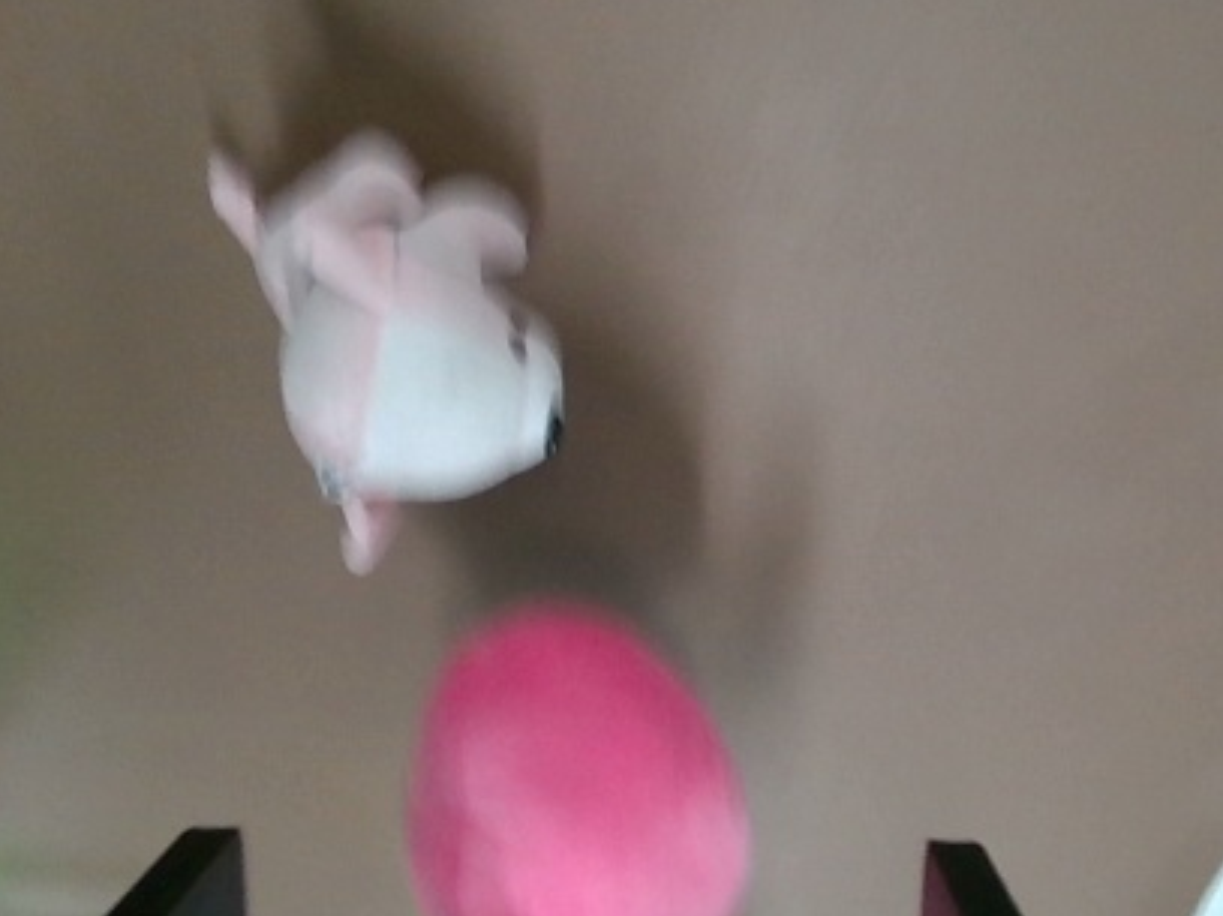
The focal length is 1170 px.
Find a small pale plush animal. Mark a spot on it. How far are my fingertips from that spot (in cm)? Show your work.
Where the fingertips would meet: at (585, 912), depth ≈ 16.4 cm
Small pale plush animal: at (419, 370), depth ≈ 46.2 cm
Ahead = object depth − fingertip depth = 46.2 − 16.4 = 29.8 cm
Right of the fingertips ≈ -8.4 cm
Down from the fingertips ≈ -10.3 cm
Distance = √(ahead² + right² + down²) = √(29.8² + (-8.4)² + (-10.3)²) = 32.6 cm
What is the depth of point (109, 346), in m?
0.600
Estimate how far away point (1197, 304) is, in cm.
55.9
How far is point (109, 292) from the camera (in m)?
0.580
